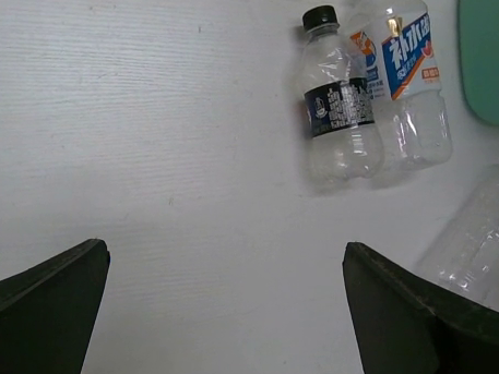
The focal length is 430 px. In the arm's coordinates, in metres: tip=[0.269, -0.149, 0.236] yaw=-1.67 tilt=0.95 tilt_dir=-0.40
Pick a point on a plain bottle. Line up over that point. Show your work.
Plain bottle: pixel (345, 144)
Where the gripper would land: (130, 222)
Offset right in the image: about 0.171 m
Offset up in the image: about 0.067 m
Image right, in the arm's axes = (cos(yaw), sin(yaw)) = (cos(-1.67), sin(-1.67)) = (-0.099, -0.995)
Image up, in the arm's axes = (-sin(yaw), cos(yaw)) = (0.995, -0.099)
Move = offset right * image right + offset up * image up = 0.171 * (-0.099, -0.995) + 0.067 * (0.995, -0.099) = (0.050, -0.177) m
Goal = tip + move = (0.269, -0.149) + (0.050, -0.177) = (0.319, -0.326) m
Distance to move = sqrt(0.050^2 + (-0.177)^2) = 0.184 m
Lined up to begin with (within 0.02 m)? 0.184 >= 0.02, so no
